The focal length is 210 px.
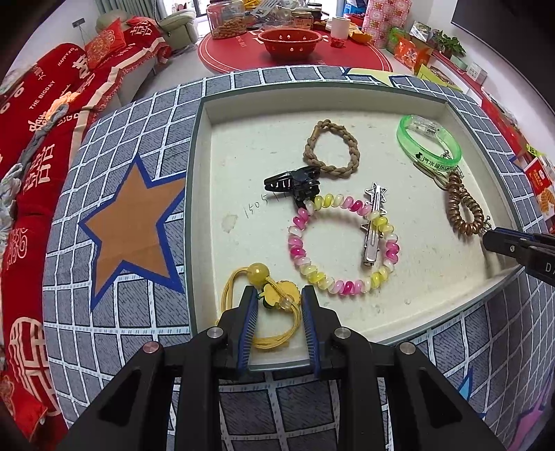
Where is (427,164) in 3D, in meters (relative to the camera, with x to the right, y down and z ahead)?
(0.135, -0.066, 0.153)

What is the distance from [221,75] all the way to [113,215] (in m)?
0.229

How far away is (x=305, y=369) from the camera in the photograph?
0.114m

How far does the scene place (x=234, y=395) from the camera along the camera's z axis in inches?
4.28

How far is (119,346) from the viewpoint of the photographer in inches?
4.64

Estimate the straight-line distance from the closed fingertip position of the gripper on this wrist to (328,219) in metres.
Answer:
0.060

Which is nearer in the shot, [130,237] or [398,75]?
[130,237]

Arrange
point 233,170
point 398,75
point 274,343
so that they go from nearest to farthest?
point 274,343
point 233,170
point 398,75

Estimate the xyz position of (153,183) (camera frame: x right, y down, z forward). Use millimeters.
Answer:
(-115, -50, 167)

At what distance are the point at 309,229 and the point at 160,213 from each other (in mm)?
119

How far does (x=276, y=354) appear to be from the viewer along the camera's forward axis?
116mm

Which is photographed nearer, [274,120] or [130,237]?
[130,237]

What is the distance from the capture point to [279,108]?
18.3 cm

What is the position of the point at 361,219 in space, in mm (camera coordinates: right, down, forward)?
(58, -13, 143)

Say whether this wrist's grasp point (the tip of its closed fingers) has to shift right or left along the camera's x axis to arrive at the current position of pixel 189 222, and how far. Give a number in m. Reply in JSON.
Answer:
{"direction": "left", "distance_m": 0.054}

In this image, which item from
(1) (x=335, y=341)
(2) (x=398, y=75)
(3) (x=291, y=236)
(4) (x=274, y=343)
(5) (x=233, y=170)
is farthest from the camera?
(2) (x=398, y=75)

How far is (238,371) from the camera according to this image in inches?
2.55

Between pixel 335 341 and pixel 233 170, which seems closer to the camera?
pixel 335 341

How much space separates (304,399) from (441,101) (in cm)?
33.0

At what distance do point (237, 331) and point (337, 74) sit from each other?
0.316 meters

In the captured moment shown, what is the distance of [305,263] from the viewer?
131mm

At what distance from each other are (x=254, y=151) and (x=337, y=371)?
0.164 metres

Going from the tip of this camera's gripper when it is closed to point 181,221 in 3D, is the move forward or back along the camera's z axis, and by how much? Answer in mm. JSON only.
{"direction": "forward", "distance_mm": 21}

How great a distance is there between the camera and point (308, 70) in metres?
0.229

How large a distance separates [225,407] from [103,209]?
20.7cm

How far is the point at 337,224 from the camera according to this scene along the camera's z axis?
14.3 centimetres

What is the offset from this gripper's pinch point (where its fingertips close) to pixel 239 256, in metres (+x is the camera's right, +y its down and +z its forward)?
(-0.026, -0.022, 0.008)
